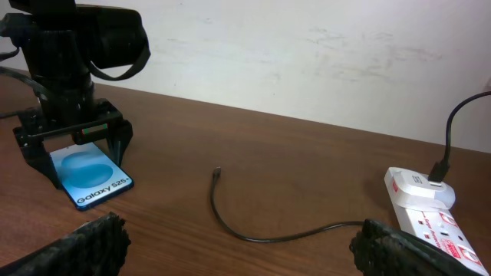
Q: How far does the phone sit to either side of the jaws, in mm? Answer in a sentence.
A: With respect to the gripper tips, the lateral displacement of the phone is 213 millimetres left.
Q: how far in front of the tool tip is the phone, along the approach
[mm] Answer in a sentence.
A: For the fingertips to be even with the phone, the arm must advance 221 millimetres.
